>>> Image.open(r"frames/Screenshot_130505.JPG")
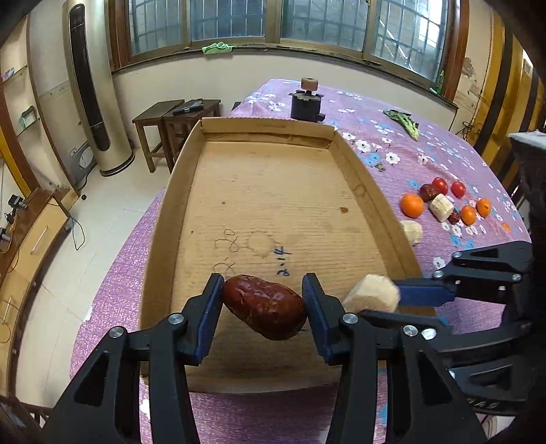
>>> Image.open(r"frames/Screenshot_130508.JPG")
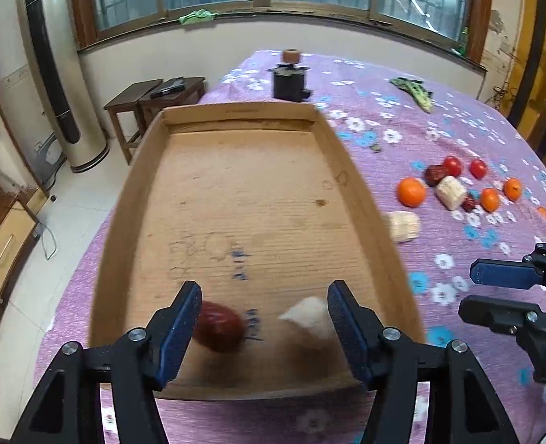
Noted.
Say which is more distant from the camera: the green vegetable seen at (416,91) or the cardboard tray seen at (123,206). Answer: green vegetable
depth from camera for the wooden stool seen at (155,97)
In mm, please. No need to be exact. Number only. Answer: 1104
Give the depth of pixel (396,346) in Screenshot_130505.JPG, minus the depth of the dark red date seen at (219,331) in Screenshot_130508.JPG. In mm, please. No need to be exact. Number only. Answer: -67
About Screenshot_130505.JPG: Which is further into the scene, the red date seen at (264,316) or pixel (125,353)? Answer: red date seen at (264,316)
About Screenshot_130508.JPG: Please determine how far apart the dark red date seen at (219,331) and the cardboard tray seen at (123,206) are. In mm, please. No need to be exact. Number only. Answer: 128
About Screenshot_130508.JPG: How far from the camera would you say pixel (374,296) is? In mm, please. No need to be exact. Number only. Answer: 177
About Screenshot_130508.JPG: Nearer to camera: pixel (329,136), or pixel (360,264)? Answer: pixel (360,264)
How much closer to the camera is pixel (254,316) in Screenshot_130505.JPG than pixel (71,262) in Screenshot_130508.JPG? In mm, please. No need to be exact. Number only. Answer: 900
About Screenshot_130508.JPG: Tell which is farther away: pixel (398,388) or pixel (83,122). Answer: pixel (83,122)
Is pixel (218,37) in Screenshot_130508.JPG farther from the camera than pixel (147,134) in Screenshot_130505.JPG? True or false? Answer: false
